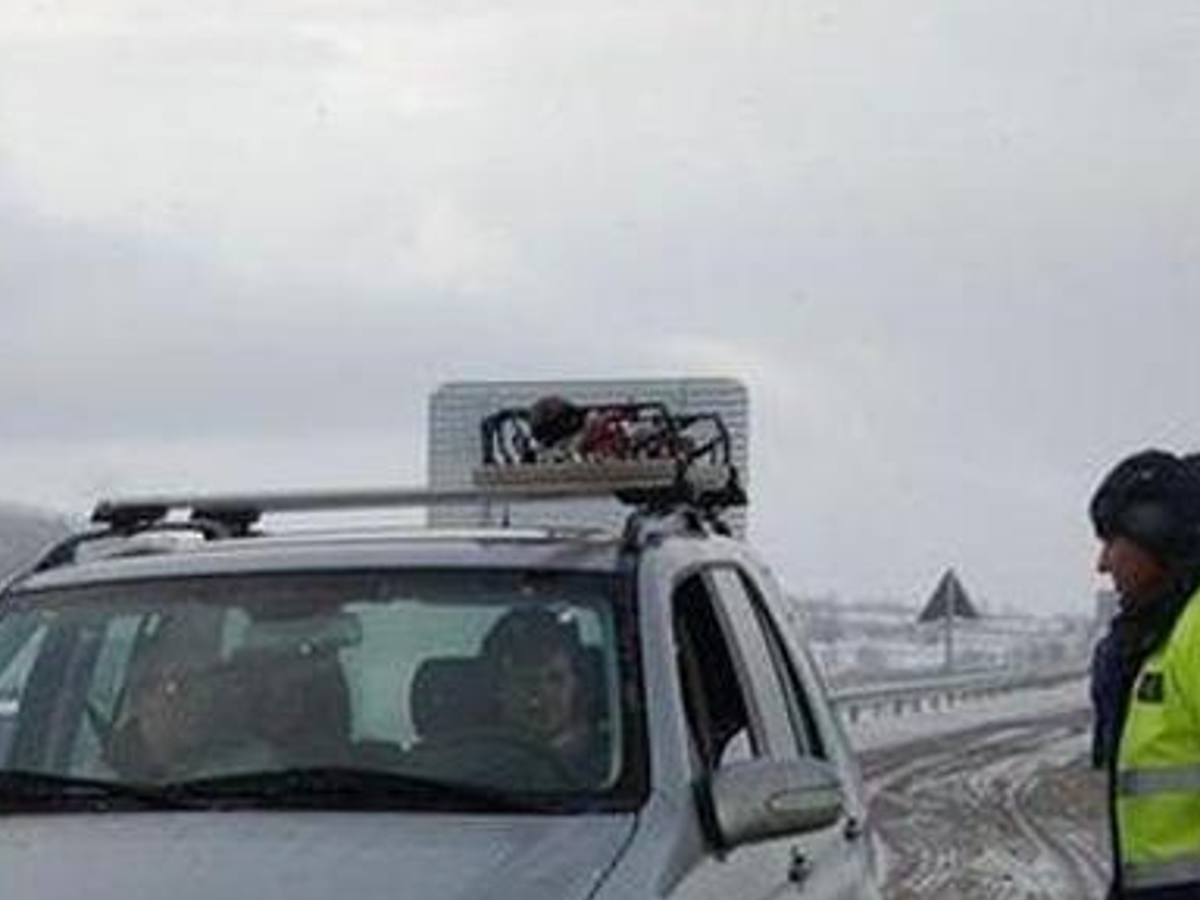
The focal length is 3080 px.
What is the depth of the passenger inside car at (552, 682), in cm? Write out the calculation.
Edge pixels: (532, 605), (561, 777)
Actual size ≈ 35.0 cm
Size in the image = √((561 − 532)² + (777 − 605)²) = 174 px
Distance from the camera = focal length × actual size ÷ size in the image = 3080 × 35.0 ÷ 174 = 619.5 cm
